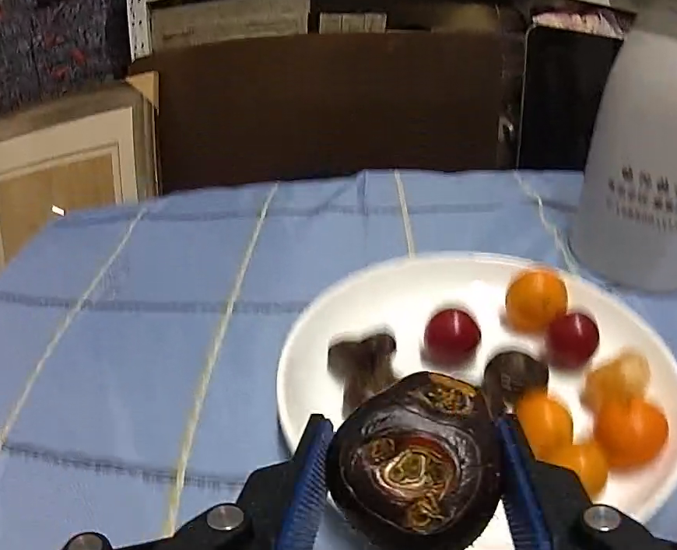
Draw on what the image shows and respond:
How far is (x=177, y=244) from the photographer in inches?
19.27

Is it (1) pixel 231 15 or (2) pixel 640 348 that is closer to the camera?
(2) pixel 640 348

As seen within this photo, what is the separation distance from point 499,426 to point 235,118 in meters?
1.085

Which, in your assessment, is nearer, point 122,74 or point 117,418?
point 117,418

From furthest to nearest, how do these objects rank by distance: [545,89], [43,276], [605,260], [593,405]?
[545,89] → [43,276] → [605,260] → [593,405]

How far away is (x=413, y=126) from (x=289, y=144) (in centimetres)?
29.7

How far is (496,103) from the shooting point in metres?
1.074

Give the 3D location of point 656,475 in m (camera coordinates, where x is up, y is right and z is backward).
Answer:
(-0.107, 0.168, -0.198)

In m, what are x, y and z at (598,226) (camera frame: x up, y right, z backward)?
(0.048, 0.238, -0.395)

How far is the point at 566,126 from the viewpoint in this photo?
1.049 metres

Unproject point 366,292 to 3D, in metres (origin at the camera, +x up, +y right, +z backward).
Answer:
(-0.013, 0.021, -0.352)

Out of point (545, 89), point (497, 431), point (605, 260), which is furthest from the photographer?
point (545, 89)

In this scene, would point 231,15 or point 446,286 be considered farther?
point 231,15

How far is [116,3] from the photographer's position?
0.997 meters

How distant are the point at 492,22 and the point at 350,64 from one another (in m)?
0.380

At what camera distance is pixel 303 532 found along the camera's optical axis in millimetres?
85

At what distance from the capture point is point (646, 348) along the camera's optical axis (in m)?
0.279

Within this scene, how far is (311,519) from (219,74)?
110.7 cm

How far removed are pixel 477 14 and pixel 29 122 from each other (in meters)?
1.162

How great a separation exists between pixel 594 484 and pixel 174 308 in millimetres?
342

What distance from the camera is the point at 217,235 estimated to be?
1.641ft

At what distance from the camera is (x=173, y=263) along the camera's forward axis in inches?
18.09

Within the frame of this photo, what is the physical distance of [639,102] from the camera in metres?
0.323
